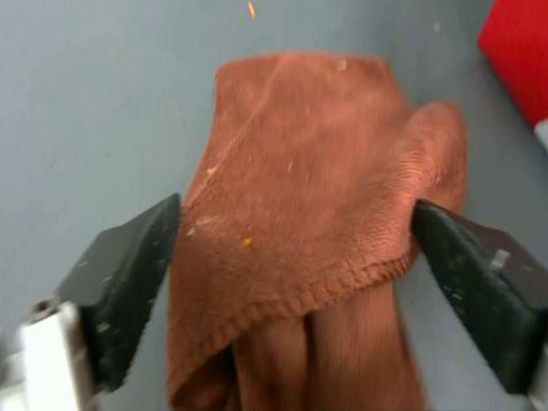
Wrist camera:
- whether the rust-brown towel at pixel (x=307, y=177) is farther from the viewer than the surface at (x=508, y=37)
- no
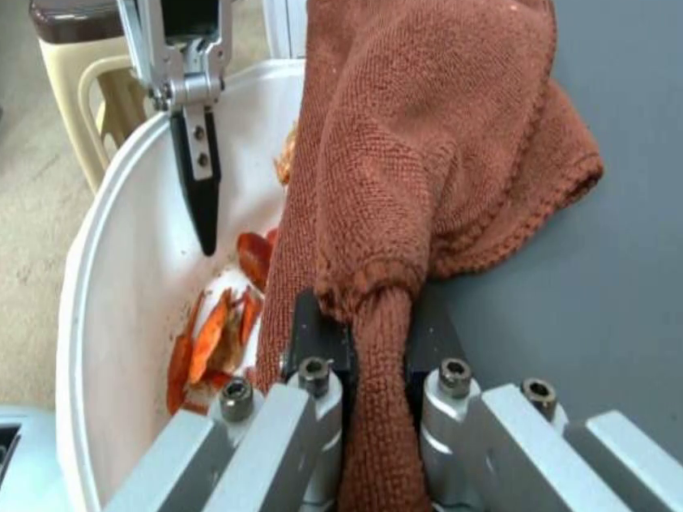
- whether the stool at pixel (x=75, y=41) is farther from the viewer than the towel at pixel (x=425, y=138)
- yes
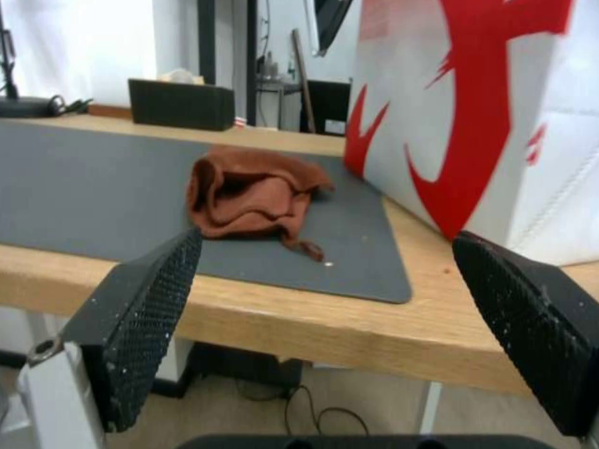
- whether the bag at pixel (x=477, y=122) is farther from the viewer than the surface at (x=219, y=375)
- no
